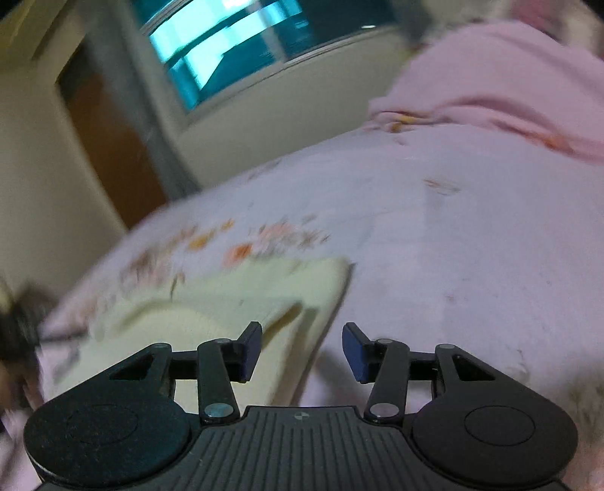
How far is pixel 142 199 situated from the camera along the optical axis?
200.8cm

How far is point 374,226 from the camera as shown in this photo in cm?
28.3

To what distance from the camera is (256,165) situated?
1.701m

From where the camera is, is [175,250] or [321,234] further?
[175,250]

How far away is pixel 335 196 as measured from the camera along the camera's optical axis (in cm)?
39.1

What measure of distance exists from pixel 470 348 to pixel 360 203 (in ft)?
0.785

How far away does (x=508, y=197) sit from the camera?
218 millimetres

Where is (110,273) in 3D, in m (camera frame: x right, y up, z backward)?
(-0.574, -0.037, -0.708)

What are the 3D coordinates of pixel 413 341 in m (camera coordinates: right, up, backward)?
(0.071, -0.050, -0.159)

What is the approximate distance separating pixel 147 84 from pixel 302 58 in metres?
1.134

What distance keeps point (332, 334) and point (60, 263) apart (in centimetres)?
255.8

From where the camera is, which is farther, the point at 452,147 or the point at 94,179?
the point at 94,179

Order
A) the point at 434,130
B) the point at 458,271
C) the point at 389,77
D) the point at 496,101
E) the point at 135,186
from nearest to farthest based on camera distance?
the point at 458,271 → the point at 496,101 → the point at 434,130 → the point at 389,77 → the point at 135,186

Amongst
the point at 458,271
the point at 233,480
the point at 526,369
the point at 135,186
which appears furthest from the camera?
the point at 135,186

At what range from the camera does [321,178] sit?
497mm

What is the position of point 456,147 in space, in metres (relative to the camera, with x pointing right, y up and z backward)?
(0.217, 0.157, -0.319)

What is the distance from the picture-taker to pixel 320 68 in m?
1.304

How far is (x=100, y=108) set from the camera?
1.599 metres

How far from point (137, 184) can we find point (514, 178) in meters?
2.362

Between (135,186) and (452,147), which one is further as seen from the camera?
(135,186)

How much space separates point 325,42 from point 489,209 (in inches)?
61.71

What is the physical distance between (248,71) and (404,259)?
5.719 ft

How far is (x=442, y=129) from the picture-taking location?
366mm
